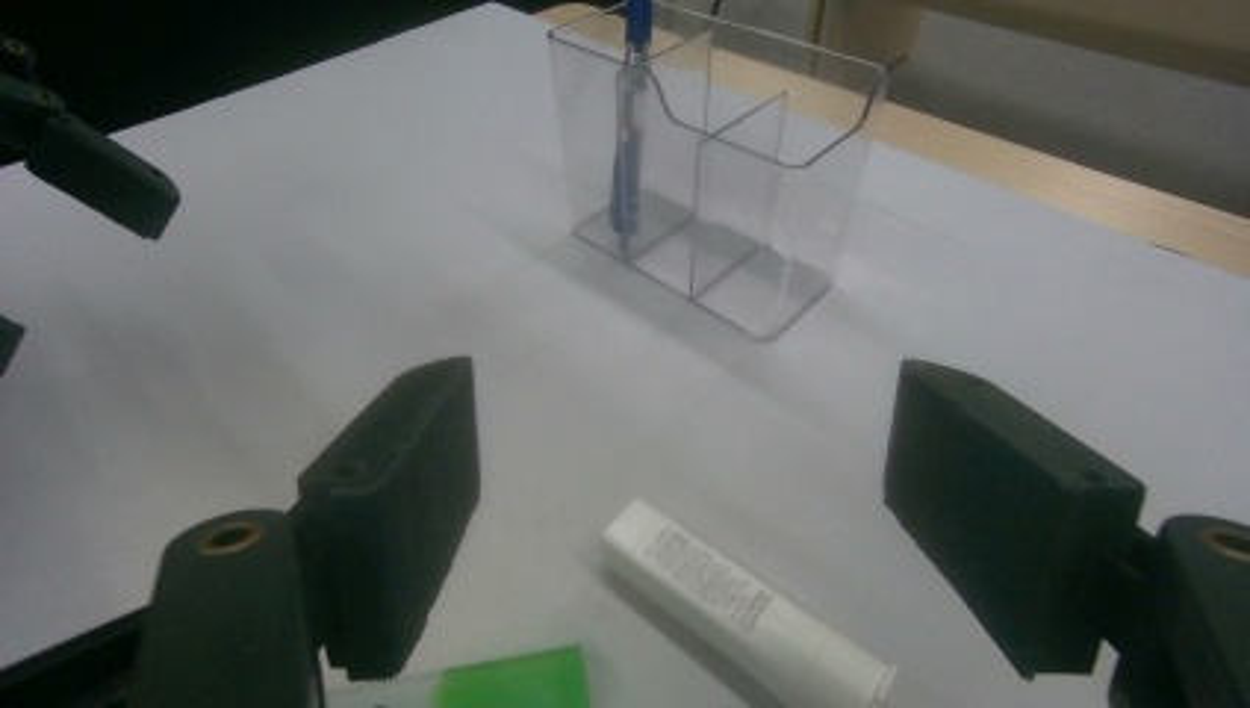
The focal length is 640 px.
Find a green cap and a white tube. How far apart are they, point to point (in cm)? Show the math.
Green cap: at (508, 679), depth ≈ 17.6 cm
White tube: at (747, 606), depth ≈ 18.0 cm
Offset in the image plane ≈ 6.9 cm
Depth offset = 18.0 - 17.6 = 0.4 cm
Distance = √(offset in the image plane² + depth offset²) = √(6.9² + 0.4²) = 6.9 cm
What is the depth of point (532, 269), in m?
0.320
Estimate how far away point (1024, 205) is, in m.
0.346
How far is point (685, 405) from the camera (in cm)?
25.9
